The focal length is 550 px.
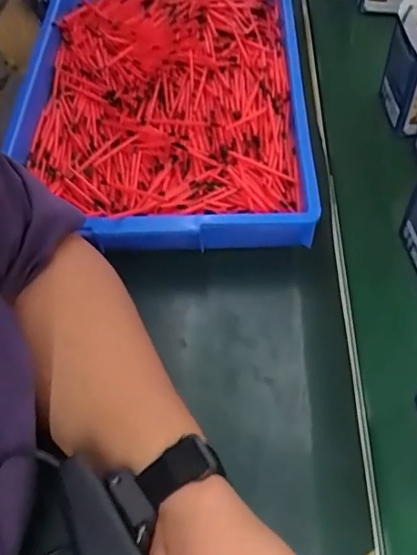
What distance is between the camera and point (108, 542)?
27.5 centimetres

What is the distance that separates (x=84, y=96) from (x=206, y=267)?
0.231 meters

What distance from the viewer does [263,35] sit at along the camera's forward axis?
620mm

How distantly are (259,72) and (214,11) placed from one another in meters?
0.122

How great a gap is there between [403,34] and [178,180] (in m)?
0.261

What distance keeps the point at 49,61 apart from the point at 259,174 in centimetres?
28.7

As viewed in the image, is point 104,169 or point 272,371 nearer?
point 272,371

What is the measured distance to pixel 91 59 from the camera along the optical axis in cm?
61.2

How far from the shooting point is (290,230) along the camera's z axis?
1.472ft

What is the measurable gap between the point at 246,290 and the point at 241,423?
124mm

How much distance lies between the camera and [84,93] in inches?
22.97

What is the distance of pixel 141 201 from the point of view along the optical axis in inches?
19.10

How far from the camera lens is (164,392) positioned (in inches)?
13.54

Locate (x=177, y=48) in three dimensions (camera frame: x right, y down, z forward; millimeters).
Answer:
(-34, -245, 597)

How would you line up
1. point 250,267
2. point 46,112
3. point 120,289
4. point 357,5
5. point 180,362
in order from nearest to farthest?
point 120,289 < point 180,362 < point 250,267 < point 46,112 < point 357,5

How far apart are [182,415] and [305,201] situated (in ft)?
0.714

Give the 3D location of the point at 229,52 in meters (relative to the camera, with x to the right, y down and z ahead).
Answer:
(0.023, -0.238, 0.588)

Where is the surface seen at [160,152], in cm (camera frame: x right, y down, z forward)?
(-4.5, -11.8, 52.4)

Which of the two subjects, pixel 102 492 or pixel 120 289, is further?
pixel 120 289

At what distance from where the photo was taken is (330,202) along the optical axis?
19.61 inches

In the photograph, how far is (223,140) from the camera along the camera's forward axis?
52.9cm

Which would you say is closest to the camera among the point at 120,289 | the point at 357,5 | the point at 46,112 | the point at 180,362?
the point at 120,289

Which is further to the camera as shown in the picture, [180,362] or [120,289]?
[180,362]
